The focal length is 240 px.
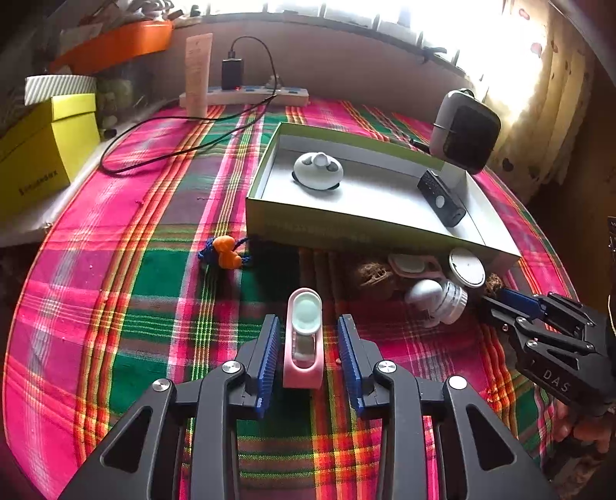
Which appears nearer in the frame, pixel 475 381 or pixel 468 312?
pixel 475 381

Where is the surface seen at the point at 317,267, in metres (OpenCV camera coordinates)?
(0.006, 0.004, 0.157)

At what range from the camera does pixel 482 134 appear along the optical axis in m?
0.263

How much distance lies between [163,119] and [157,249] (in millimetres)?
306

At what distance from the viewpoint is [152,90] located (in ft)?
1.165

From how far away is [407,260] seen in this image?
0.145 m

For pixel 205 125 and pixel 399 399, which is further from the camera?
pixel 205 125

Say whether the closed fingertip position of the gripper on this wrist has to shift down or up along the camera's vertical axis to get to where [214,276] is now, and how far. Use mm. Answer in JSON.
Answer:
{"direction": "up", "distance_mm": 26}

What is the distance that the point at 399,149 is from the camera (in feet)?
0.778

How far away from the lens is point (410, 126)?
0.442 m

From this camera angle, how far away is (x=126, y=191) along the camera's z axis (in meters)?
0.178

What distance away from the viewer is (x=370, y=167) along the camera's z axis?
0.831 ft

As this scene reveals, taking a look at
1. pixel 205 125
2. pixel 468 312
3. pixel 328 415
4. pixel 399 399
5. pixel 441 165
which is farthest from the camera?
pixel 205 125

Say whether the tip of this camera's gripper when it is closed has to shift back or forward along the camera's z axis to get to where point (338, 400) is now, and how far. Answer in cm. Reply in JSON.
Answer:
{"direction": "back", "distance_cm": 2.3}

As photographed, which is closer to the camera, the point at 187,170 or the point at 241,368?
the point at 241,368

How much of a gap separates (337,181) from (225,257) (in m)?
0.127

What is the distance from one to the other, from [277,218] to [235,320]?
0.216 feet

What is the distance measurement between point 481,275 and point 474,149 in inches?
11.23

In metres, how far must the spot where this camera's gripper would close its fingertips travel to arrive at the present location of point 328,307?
0.018

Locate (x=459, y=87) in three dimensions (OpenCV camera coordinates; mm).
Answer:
(470, -538, 470)

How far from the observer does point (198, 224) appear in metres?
0.166

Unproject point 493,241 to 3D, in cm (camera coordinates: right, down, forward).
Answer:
(19.7, -2.1, 19.5)

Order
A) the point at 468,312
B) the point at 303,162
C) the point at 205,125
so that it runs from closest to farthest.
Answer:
1. the point at 468,312
2. the point at 303,162
3. the point at 205,125

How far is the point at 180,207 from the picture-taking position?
0.571 feet

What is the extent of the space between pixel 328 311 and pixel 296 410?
0.061 meters

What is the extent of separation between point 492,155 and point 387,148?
0.690 metres

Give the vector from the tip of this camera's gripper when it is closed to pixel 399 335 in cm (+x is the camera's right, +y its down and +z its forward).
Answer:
(5.7, 1.1, 0.5)
